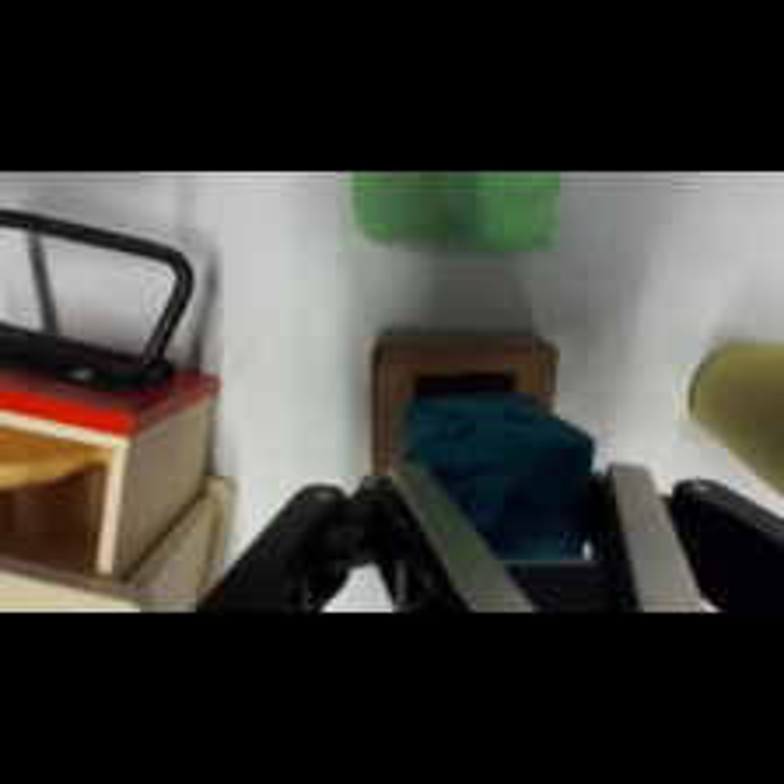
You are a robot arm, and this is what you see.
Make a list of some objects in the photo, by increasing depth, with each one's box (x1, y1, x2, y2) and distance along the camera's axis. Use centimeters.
1. black metal handle: [0, 210, 192, 378]; 19.5 cm
2. brown wooden box: [371, 332, 556, 472]; 20.2 cm
3. yellow cylinder: [690, 343, 784, 494]; 20.3 cm

